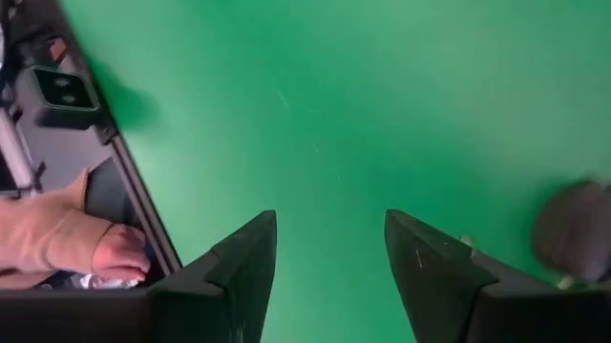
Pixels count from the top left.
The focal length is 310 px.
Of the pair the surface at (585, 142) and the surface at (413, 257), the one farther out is the surface at (585, 142).
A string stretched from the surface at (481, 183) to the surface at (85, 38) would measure 360 mm.
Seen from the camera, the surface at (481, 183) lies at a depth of 163 mm.
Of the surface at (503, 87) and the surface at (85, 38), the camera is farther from the surface at (85, 38).
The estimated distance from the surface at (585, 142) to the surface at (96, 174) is 365 mm.
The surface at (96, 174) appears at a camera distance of 295 mm.
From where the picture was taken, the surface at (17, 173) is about 347 mm away.
